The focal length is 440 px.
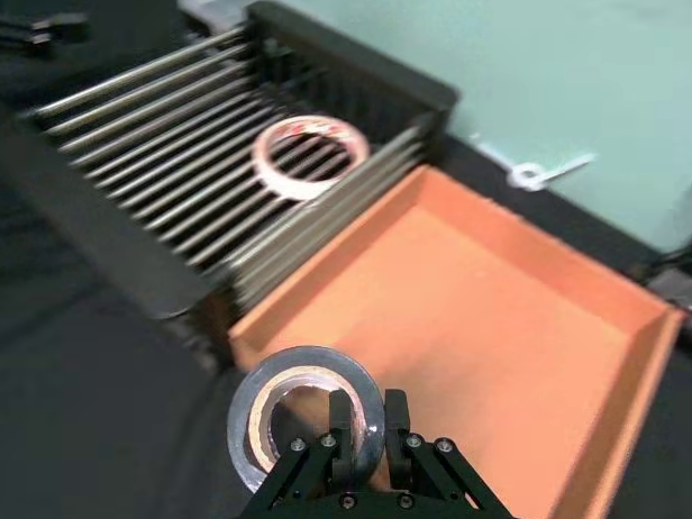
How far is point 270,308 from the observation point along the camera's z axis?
261 mm

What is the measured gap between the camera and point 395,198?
330 millimetres

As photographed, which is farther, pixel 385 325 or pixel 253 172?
pixel 253 172

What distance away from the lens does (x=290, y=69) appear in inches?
16.66

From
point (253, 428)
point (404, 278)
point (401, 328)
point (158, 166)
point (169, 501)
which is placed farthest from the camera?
point (158, 166)

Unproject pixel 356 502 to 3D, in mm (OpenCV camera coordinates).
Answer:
(3, 65, 116)

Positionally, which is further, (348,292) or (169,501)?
(348,292)

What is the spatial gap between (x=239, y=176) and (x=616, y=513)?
34.3 cm

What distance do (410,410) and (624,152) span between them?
257 millimetres

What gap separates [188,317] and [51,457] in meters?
0.119

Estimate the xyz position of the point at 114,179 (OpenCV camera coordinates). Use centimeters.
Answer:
(-18.5, -6.4, 35.6)

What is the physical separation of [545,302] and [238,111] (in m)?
0.320

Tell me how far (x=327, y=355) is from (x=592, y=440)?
0.584ft

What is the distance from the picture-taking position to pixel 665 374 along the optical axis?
290 millimetres

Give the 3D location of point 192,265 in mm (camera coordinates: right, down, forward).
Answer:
(-75, 3, 217)

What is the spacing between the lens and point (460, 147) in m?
0.429

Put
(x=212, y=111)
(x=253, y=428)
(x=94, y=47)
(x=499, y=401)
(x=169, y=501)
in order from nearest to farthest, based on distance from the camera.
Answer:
(x=253, y=428) → (x=169, y=501) → (x=499, y=401) → (x=212, y=111) → (x=94, y=47)

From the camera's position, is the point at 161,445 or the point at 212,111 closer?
the point at 161,445

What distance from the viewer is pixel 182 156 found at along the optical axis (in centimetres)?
37.8

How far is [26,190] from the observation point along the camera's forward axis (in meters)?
0.242

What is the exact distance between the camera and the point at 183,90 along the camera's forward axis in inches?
15.10

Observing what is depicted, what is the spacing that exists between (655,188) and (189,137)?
38.5 centimetres

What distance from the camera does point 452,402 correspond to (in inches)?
10.59
